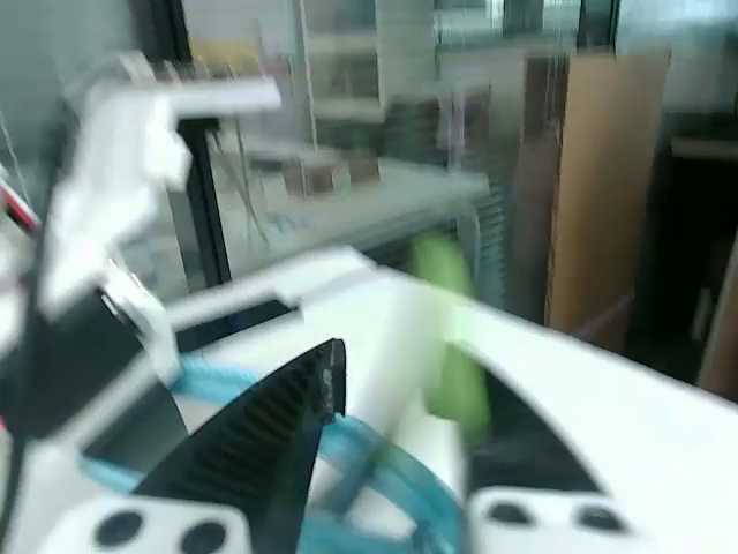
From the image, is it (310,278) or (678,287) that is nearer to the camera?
(310,278)

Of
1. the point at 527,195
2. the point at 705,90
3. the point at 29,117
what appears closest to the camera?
the point at 29,117

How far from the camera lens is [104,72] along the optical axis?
1.801 ft

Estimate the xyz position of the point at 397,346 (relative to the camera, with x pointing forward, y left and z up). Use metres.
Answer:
(0.516, -0.016, -0.069)

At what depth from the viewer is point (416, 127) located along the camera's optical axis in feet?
2.870

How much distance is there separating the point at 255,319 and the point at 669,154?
1.395 m

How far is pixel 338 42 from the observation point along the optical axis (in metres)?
0.723

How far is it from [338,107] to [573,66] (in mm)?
547

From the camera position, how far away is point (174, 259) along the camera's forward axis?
658 mm

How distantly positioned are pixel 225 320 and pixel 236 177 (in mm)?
210

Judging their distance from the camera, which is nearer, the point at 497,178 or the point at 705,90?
the point at 497,178

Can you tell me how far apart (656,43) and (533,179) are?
55.3 cm

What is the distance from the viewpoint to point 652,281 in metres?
1.653

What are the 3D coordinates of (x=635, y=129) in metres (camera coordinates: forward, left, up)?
(1.300, -0.636, 0.367)

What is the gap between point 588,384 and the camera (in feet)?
1.471

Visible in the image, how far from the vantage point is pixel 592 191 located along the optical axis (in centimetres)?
121.4

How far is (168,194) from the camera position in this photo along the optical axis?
62.3cm

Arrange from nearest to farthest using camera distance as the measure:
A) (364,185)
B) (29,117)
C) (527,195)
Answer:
(29,117), (364,185), (527,195)

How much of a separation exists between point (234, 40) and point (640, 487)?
61.5 cm

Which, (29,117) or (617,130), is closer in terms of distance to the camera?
(29,117)

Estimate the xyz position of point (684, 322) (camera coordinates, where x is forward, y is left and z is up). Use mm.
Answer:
(1738, -1011, -150)

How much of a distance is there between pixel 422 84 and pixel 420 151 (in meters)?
0.108

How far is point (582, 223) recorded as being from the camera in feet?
4.015
